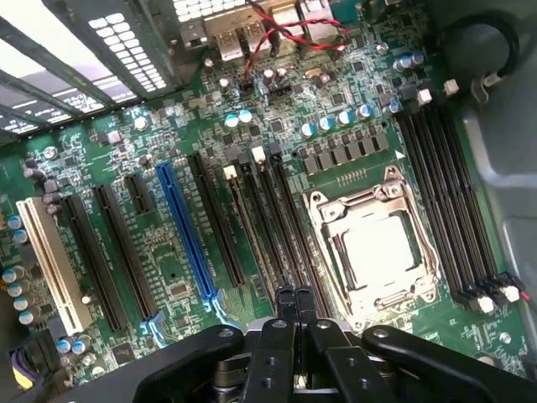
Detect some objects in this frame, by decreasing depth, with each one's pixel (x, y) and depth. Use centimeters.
black PCIe slot: [483, 243], 23.4 cm
black PCIe slot: [461, 249], 23.3 cm
black PCIe slot: [434, 205], 23.0 cm
black PCIe slot: [455, 191], 22.9 cm
green motherboard: [332, 128], 22.4 cm
black PCIe slot: [305, 254], 22.2 cm
black PCIe slot: [263, 264], 22.1 cm
black PCIe slot: [274, 256], 22.0 cm
black PCIe slot: [283, 234], 22.0 cm
blue capacitor: [364, 112], 21.8 cm
black PCIe slot: [221, 232], 20.9 cm
blue PCIe slot: [174, 197], 20.8 cm
black PCIe slot: [94, 261], 20.5 cm
black RAM slot: [143, 202], 20.3 cm
black PCIe slot: [109, 206], 20.3 cm
blue capacitor: [19, 236], 19.8 cm
blue capacitor: [14, 222], 19.8 cm
white PCI slot: [56, 267], 19.5 cm
black cable: [497, 22], 18.2 cm

